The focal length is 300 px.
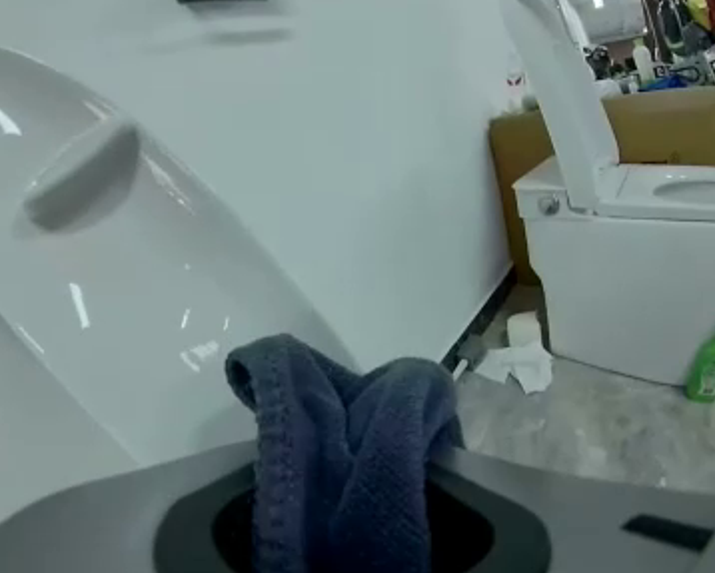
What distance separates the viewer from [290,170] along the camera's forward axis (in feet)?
1.542

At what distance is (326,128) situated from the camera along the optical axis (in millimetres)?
510

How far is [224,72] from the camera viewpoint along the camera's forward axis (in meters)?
0.377

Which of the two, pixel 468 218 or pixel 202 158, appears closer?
pixel 202 158

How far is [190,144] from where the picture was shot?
360 millimetres

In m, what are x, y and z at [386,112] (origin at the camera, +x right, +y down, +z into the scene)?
(0.066, -0.384, 0.611)

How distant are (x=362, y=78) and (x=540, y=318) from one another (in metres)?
0.781

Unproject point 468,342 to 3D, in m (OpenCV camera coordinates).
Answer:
(0.341, 0.171, 0.891)

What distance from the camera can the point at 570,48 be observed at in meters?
0.594

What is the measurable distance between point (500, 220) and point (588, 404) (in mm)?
673

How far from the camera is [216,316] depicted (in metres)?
0.403

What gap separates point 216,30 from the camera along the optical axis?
356mm

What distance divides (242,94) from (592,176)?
64.4 cm

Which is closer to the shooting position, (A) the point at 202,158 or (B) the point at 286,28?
(A) the point at 202,158

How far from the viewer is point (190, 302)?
0.378 m

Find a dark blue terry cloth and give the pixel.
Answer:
(356, 454)

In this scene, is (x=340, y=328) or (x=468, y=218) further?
(x=468, y=218)

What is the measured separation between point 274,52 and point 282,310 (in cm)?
44.2

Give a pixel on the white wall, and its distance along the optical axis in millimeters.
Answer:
(364, 82), 563 millimeters
